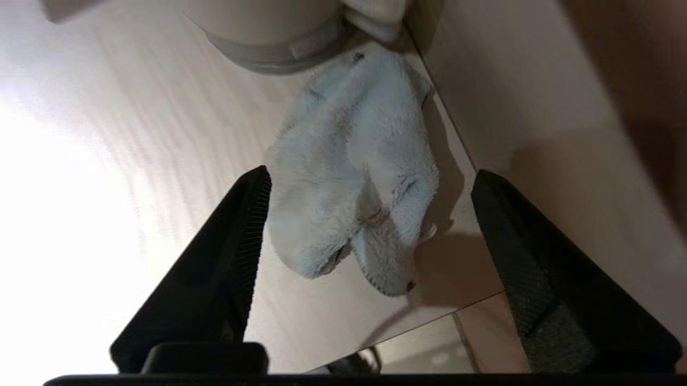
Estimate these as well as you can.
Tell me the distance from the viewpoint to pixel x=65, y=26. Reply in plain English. About 32cm from the camera.
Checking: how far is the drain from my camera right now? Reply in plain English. There isn't a drain in this view.
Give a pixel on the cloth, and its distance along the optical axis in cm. x=348, y=177, 23cm
